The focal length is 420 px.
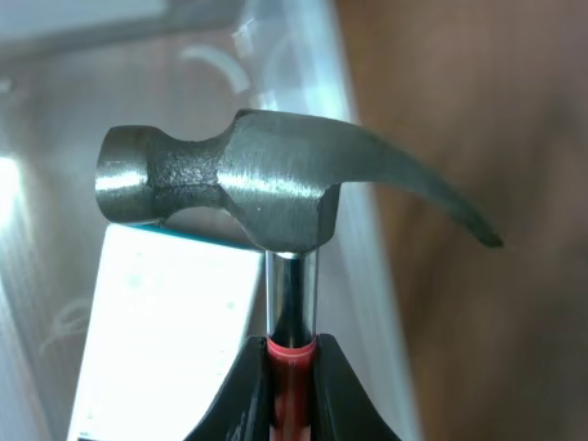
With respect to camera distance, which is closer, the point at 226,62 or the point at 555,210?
the point at 226,62

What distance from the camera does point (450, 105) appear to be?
0.857ft

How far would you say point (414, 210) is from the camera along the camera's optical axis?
0.860 ft

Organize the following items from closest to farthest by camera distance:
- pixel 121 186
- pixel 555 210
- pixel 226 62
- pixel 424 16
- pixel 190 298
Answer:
pixel 121 186
pixel 190 298
pixel 226 62
pixel 424 16
pixel 555 210

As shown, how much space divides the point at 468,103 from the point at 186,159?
0.784ft

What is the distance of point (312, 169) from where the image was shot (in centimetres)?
7.1

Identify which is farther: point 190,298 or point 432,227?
point 432,227

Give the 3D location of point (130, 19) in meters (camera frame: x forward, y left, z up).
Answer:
(0.220, 0.088, 0.108)

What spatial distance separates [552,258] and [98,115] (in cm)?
29.8

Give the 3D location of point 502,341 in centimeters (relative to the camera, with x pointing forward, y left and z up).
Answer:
(28.3, -13.9, -8.1)

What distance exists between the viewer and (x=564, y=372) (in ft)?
0.97

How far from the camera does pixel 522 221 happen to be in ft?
0.91

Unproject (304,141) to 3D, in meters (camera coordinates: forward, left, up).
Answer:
(0.071, -0.002, 0.013)

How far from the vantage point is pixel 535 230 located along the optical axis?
28.1 centimetres

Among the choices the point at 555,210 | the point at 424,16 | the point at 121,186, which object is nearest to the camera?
the point at 121,186

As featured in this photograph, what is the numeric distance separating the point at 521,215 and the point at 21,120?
304 mm

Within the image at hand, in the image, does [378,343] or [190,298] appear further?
[378,343]

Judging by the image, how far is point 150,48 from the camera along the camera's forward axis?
0.733 feet

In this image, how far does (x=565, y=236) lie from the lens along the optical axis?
0.29m

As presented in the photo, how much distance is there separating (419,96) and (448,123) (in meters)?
0.03

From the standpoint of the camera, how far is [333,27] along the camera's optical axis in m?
0.24

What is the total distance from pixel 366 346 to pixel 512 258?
11.4cm
